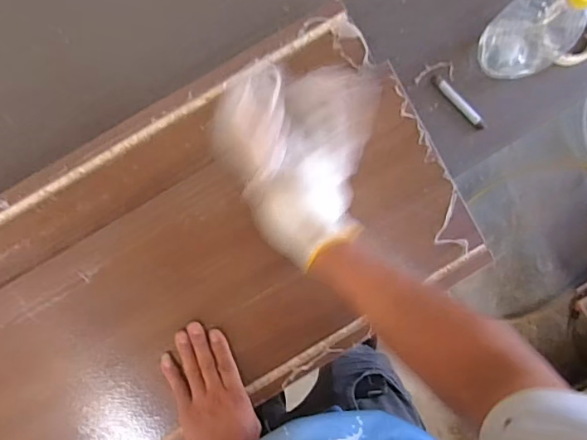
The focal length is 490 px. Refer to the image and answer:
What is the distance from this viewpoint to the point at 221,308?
58.8cm

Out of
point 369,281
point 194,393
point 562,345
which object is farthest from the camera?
point 562,345

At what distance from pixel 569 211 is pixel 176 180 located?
1.210m

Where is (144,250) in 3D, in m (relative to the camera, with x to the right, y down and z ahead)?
(-0.178, 0.040, 0.593)

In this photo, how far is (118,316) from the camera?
0.588m

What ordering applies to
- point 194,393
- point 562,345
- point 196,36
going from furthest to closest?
point 562,345, point 196,36, point 194,393

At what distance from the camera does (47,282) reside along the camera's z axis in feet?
1.906

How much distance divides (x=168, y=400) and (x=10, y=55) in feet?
1.671

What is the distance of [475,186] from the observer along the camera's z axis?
4.358 ft

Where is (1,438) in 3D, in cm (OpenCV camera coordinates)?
(-34.6, 26.1, 55.8)

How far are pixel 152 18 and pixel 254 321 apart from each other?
1.475ft

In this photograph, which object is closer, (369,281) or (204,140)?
(369,281)

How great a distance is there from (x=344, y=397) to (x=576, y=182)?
108.5cm

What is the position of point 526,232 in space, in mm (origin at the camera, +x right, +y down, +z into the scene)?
(647, 41, 1346)

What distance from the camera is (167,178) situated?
0.603 m

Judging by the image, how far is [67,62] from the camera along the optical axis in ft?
2.379

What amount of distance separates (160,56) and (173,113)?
169 millimetres

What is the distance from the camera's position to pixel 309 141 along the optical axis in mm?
574

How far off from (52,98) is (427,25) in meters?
0.542

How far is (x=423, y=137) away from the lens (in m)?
0.609

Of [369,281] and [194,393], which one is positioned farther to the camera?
[194,393]

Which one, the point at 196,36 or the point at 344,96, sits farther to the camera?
the point at 196,36

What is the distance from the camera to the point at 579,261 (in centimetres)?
138.1
